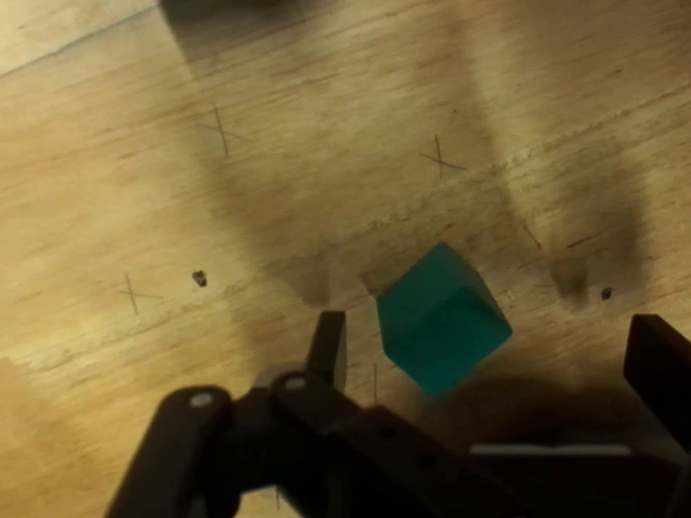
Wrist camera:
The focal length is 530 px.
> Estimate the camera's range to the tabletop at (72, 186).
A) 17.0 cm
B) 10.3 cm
A
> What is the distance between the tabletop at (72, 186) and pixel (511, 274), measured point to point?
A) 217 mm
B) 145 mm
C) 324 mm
B
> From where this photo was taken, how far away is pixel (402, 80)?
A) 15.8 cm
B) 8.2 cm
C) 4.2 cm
A
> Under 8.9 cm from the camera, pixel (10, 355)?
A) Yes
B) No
B
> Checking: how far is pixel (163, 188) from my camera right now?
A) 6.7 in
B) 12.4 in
A
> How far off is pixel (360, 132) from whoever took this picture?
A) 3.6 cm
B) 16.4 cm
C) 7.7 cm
B
